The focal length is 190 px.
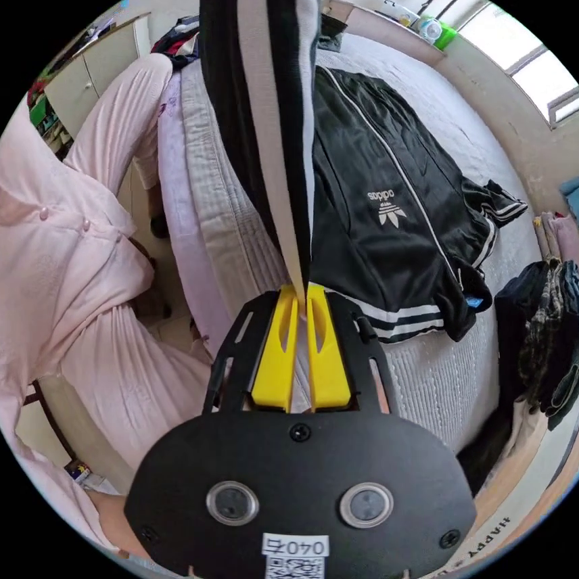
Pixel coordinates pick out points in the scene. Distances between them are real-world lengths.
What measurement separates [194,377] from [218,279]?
0.424 feet

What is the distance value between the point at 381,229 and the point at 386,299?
9.4cm

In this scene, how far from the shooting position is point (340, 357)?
7.3cm

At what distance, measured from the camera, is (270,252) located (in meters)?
0.211

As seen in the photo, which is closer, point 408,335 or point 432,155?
point 408,335

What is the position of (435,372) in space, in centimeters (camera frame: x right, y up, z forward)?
(22.7, -13.2, 22.6)

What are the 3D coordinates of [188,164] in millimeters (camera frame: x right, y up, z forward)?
(-144, 171, 210)

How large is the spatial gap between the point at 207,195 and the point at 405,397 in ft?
1.244

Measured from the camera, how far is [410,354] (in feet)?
0.720

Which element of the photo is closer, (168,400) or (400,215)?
(168,400)

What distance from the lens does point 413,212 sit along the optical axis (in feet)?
0.799

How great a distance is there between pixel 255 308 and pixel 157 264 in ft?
2.318

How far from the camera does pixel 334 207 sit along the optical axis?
215mm

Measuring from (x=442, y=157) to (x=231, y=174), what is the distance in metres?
0.457

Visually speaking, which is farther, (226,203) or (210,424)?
(226,203)

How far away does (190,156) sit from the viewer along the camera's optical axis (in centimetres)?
21.1

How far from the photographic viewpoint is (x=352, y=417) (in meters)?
0.047

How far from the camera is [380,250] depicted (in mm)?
221

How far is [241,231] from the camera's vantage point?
0.209 m

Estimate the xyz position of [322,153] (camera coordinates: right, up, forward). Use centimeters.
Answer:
(4.4, 19.0, 22.2)

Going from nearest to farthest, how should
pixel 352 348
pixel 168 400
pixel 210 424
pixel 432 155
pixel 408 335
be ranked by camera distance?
pixel 210 424 < pixel 352 348 < pixel 168 400 < pixel 408 335 < pixel 432 155

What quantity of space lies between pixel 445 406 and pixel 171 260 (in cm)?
86.4

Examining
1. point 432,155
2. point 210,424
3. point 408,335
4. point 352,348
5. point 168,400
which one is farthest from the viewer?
point 432,155
